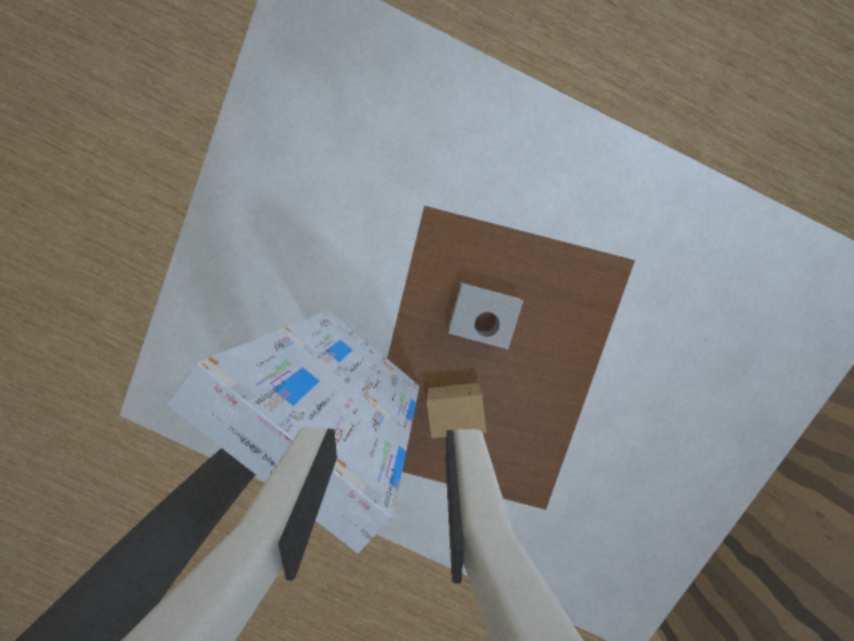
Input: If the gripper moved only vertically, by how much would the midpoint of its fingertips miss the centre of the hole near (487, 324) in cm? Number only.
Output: 7.0
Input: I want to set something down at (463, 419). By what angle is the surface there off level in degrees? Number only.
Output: 0
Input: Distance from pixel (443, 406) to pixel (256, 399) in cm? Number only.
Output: 24.2
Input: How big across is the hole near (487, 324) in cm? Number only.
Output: 3.0
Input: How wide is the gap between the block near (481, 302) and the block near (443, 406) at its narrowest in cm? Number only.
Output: 6.0
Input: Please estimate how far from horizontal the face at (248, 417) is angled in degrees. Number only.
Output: 0
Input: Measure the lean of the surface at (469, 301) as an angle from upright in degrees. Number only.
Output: 90
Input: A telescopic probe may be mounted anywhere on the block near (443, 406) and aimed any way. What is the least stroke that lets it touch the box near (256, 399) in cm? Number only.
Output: 1.2
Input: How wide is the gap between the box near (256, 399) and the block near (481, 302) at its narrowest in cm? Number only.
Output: 8.4
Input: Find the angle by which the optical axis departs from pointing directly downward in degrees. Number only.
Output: 10
